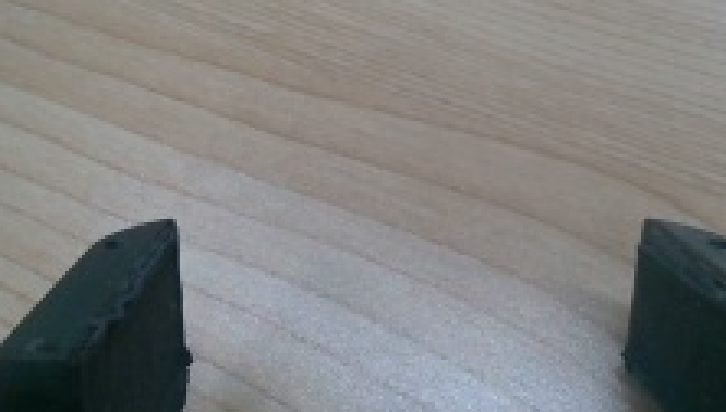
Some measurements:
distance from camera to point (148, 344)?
approximately 3.0 inches
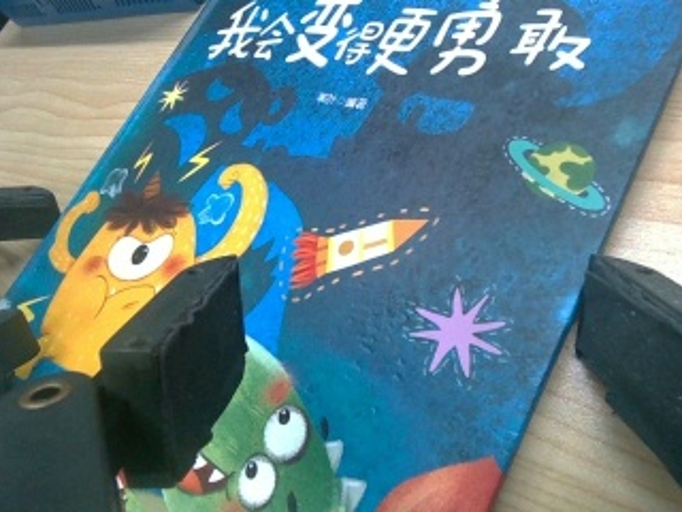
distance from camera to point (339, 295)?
approximately 5.0 inches
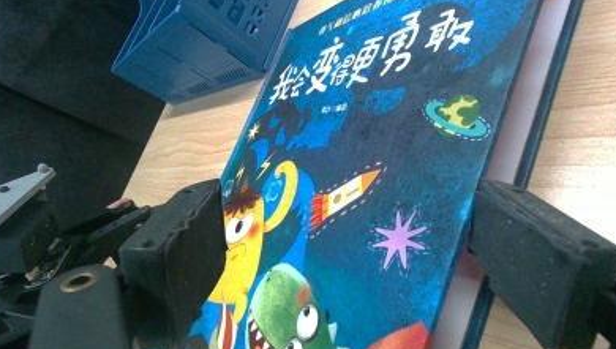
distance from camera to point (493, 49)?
approximately 4.9 inches
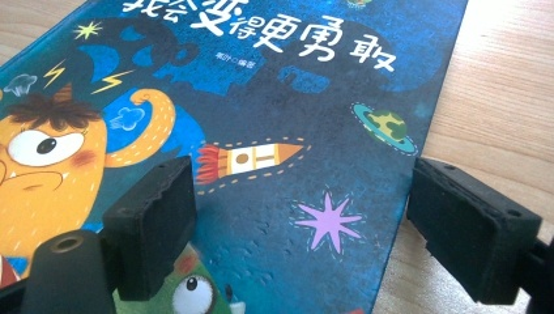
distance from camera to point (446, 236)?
approximately 2.9 inches
